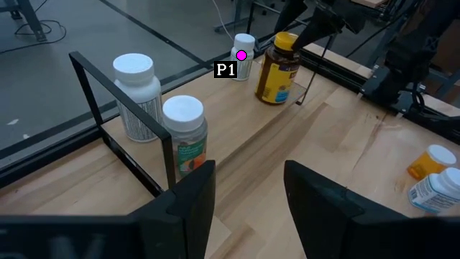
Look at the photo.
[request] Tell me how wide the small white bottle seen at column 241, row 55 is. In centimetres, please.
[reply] 4.9
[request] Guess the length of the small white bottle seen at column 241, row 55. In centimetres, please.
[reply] 10.4
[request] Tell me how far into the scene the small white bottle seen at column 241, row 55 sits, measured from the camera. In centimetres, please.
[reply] 49.9
